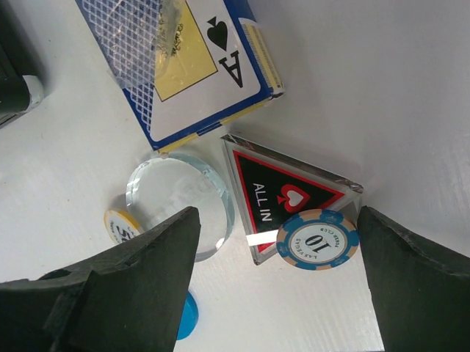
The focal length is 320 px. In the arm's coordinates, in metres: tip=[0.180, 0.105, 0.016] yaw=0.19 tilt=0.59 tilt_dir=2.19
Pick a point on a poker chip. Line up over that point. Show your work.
Poker chip: pixel (317, 243)
Where the gripper would land: (282, 206)
Error right in the image: about 0.019 m
Error up in the image: about -0.014 m
Image right, in the arm's axes = (cos(yaw), sin(yaw)) = (cos(0.19), sin(0.19)) = (0.982, 0.189)
Image up, in the arm's axes = (-sin(yaw), cos(yaw)) = (-0.189, 0.982)
Move = error right * image right + error up * image up = 0.019 * (0.982, 0.189) + (-0.014) * (-0.189, 0.982) = (0.021, -0.010) m
Goal = tip + move = (0.180, 0.105) + (0.021, -0.010) = (0.201, 0.095) m
Distance to move = sqrt(0.021^2 + (-0.010)^2) = 0.023 m
Already lined up (within 0.02 m)? 0.023 >= 0.02, so no
